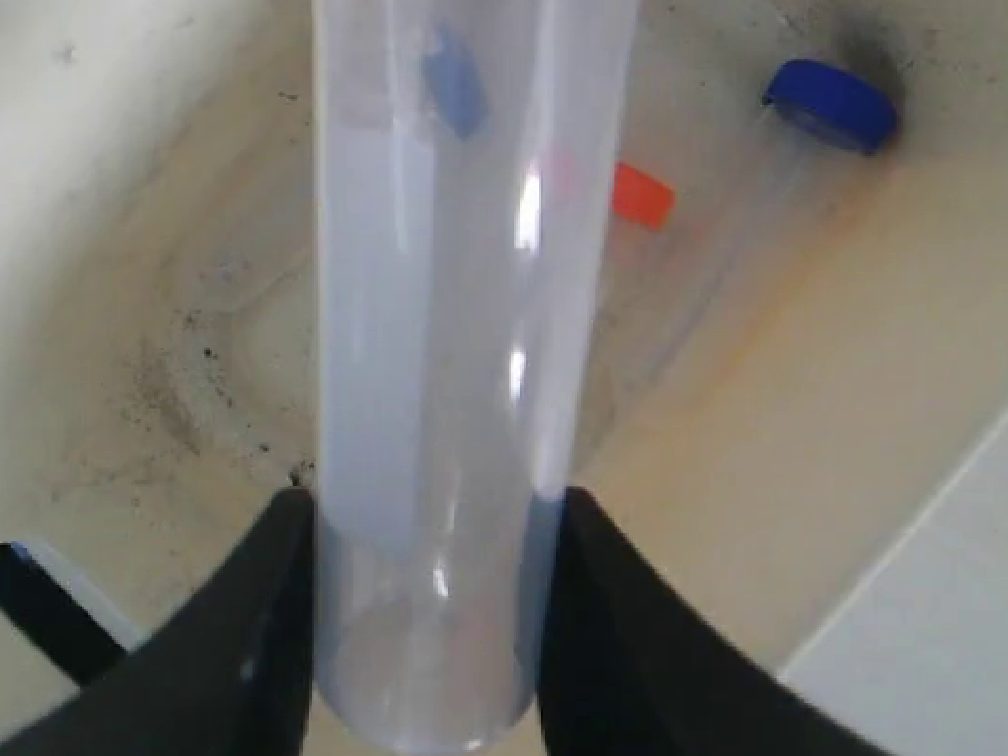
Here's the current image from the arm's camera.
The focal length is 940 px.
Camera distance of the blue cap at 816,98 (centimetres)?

27.0 centimetres or so.

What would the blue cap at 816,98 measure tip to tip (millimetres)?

I make the blue cap at 816,98 about 36 millimetres.

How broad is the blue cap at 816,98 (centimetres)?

It's about 1.9 centimetres across.

